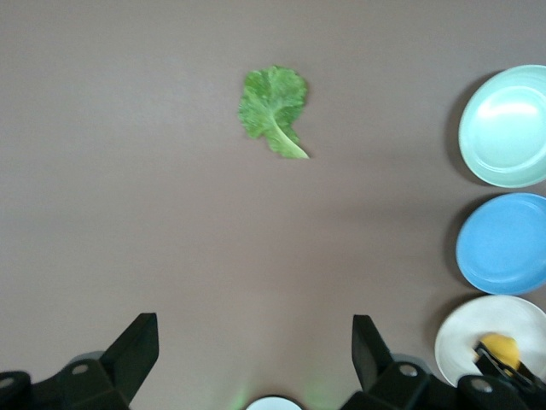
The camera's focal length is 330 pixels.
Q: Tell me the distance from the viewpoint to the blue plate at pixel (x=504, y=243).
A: 61.9cm.
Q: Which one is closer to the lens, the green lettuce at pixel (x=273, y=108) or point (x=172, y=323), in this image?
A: The green lettuce at pixel (x=273, y=108).
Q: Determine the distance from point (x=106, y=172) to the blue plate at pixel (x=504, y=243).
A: 76.6cm.
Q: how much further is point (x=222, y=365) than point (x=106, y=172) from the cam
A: 9.6cm.
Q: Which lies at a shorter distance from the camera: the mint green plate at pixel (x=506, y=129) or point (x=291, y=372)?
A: The mint green plate at pixel (x=506, y=129).
